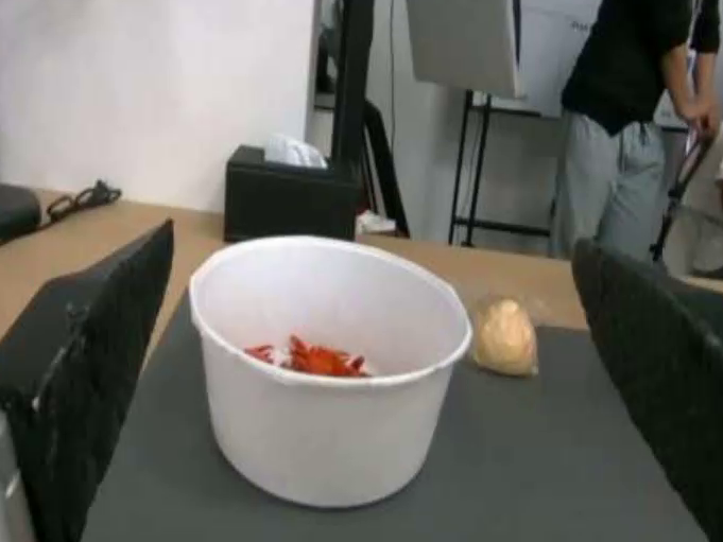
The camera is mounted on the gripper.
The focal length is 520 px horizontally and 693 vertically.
distance from camera to point (572, 196): 222.6 centimetres
closer to camera (point (369, 519) vs point (177, 356)): Point (369, 519)
est. distance point (572, 196) to point (55, 225): 202.0 centimetres
point (489, 321) distance from viewpoint: 56.3 centimetres
farther from lens, point (55, 225) or point (354, 86): Point (354, 86)
